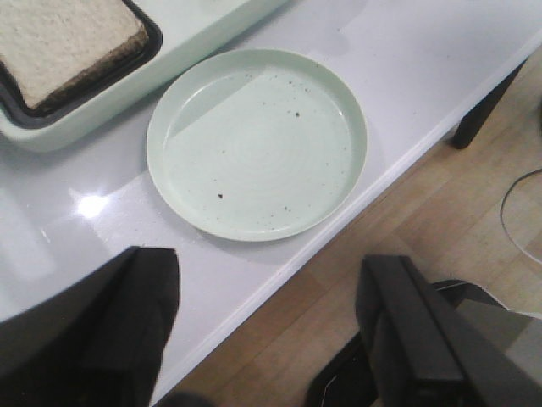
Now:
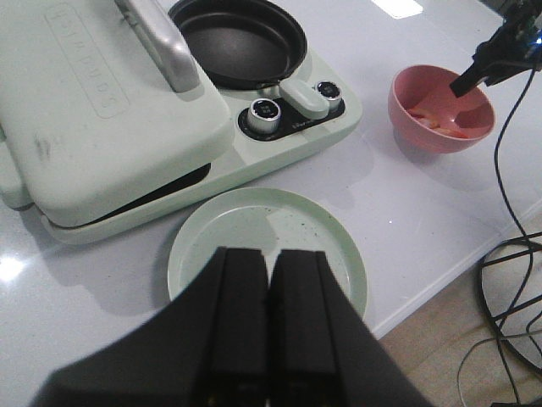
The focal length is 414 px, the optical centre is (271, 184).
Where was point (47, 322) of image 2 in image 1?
[47, 232]
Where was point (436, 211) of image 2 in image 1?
[451, 30]
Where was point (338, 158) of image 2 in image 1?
out of view
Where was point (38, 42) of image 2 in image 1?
out of view
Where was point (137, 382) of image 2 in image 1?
on the gripper
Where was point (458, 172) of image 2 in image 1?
out of view
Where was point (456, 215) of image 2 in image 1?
[476, 29]
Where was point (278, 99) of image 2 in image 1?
out of view
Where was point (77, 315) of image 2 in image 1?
[74, 220]
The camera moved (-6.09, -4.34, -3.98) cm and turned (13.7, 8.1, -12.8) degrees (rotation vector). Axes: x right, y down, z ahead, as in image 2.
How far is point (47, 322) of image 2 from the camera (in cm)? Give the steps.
In image 1: (47, 232)
Lens distortion: small
Without the rotation = (47, 232) rotated by (-13.7, -8.1, 12.8) degrees = (-66, 279)
Parallax in x = -66 - 47 = -113 px
Pixels from centre = -66 - 271 = -337 px
Depth = (focal length * move right - pixels from centre * move ahead) / parallax = (414 * (-6.09) - (-337) * (-3.98)) / (-113) = (-2521.26 - 1341.26) / (-113) = -3862.52 / (-113) = 34.2 cm
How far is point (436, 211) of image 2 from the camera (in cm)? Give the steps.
In image 1: (451, 30)
Lens distortion: small
Without the rotation = (451, 30) rotated by (-13.7, -8.1, 12.8) degrees = (395, 172)
Parallax in x = 395 - 436 = -41 px
Pixels from centre = 395 - 271 = 124 px
Depth = (focal length * move right - pixels from centre * move ahead) / parallax = (414 * (-6.09) - 124 * (-3.98)) / (-41) = (-2521.26 - (-493.52)) / (-41) = -2027.74 / (-41) = 49.5 cm
